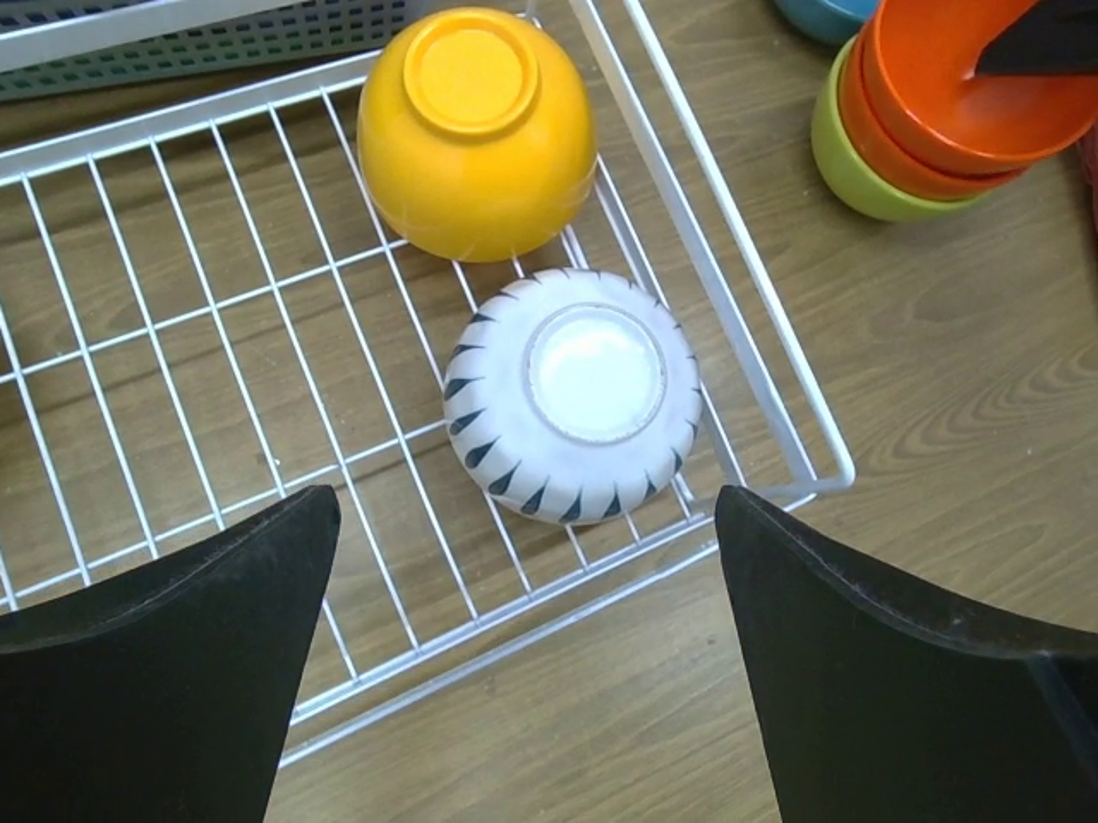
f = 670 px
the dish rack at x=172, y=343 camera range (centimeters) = 32.3
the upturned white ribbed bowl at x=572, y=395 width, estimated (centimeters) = 10.4
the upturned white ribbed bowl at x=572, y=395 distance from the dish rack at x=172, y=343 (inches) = 8.1
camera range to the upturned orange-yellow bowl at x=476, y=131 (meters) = 0.255
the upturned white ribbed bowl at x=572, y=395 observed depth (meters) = 0.251
